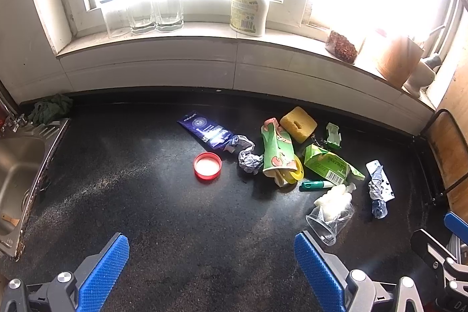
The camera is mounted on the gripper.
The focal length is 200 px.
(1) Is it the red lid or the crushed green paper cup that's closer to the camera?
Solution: The crushed green paper cup
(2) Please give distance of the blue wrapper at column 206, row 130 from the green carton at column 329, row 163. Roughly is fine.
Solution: 264 millimeters
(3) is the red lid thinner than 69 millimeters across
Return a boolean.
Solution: True
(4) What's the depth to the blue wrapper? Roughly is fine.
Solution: 415 millimeters
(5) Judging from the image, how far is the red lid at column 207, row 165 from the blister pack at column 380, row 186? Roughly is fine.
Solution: 401 millimeters
